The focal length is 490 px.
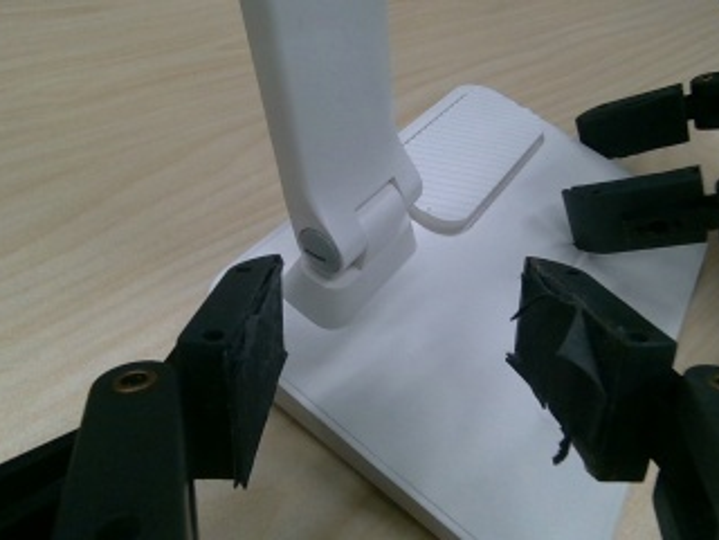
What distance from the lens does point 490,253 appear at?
170mm

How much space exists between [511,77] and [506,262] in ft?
0.504

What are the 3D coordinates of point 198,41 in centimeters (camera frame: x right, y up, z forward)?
(-8.1, 11.5, 24.6)

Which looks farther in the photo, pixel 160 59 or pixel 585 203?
pixel 160 59

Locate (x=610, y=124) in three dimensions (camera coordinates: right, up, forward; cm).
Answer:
(10.6, 6.2, 20.6)

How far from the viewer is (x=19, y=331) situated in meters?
0.139

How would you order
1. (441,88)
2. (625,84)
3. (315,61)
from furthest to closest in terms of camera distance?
(625,84)
(441,88)
(315,61)

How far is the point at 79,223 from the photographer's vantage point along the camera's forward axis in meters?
0.166

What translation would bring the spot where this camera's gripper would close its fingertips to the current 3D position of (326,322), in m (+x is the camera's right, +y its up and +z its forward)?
(-0.019, -0.007, 0.016)

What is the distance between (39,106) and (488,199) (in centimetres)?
18.3

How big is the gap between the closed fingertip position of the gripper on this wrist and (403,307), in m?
0.038

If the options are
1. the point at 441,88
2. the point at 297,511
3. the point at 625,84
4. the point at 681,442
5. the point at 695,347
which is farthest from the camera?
the point at 625,84

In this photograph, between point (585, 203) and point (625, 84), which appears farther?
point (625, 84)

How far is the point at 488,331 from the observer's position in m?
0.150

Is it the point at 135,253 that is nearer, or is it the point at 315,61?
the point at 315,61

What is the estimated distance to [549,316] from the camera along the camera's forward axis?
0.085m

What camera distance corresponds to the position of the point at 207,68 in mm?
233

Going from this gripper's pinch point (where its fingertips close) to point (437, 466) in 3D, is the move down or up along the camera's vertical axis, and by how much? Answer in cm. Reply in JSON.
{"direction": "down", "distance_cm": 3.7}

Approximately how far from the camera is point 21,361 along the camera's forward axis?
0.440 feet

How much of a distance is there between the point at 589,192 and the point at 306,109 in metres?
0.102

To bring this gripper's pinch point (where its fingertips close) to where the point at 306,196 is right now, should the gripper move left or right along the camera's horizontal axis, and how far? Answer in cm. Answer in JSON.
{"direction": "left", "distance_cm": 2.2}

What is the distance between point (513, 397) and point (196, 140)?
0.509ft

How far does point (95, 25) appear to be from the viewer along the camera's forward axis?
23.9cm

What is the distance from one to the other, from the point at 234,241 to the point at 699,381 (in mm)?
141

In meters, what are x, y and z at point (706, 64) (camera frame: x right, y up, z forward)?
(0.239, 0.142, 0.332)

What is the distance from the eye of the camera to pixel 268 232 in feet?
0.578

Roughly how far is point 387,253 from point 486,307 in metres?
0.040
